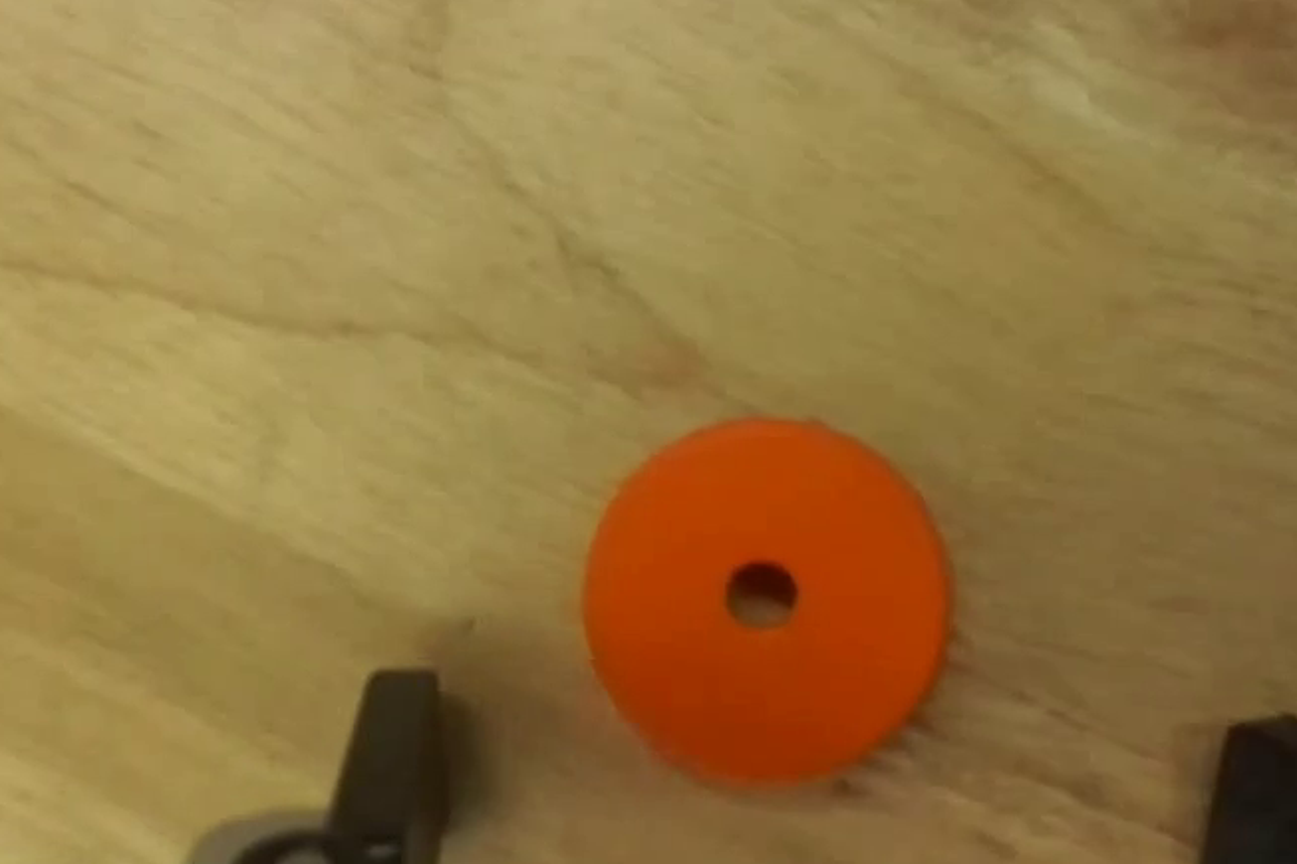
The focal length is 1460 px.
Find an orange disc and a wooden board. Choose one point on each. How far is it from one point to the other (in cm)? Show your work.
Orange disc: pixel (769, 571), depth ≈ 15.0 cm
Wooden board: pixel (28, 257), depth ≈ 16.3 cm
Offset in the image plane ≈ 8.8 cm
Depth offset = 16.3 − 15.0 = 1.3 cm
Straight-line distance = √(offset in the image plane² + depth offset²) = √(8.8² + 1.3²) = 8.9 cm
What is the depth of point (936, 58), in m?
0.15
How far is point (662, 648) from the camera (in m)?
0.15
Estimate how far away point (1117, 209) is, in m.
0.15
